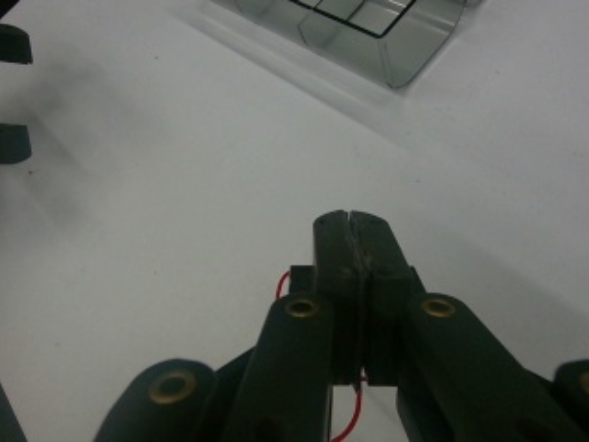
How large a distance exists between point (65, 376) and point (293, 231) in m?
0.14

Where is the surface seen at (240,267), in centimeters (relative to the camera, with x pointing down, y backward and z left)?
(2.3, -20.1, 2.7)

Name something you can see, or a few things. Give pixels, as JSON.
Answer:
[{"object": "red wire", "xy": [280, 288]}]

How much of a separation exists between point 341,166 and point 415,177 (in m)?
0.04

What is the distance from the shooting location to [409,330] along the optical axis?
68mm

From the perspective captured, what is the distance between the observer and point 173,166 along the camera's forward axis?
242 millimetres

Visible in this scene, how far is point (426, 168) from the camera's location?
18.6 centimetres

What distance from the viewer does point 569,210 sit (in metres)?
0.16

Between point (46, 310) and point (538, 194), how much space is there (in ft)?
0.86

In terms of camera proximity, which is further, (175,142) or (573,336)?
(175,142)

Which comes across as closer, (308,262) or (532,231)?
(532,231)

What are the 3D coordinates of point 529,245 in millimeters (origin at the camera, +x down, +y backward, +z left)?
(10, -158, -95)

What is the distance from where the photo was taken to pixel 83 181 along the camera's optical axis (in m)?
0.27

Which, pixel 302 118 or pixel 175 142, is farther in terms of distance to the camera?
pixel 175 142

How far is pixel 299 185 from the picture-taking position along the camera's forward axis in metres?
0.21

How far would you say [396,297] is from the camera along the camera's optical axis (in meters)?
0.08

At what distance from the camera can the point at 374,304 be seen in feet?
0.25

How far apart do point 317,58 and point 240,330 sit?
15.9 cm
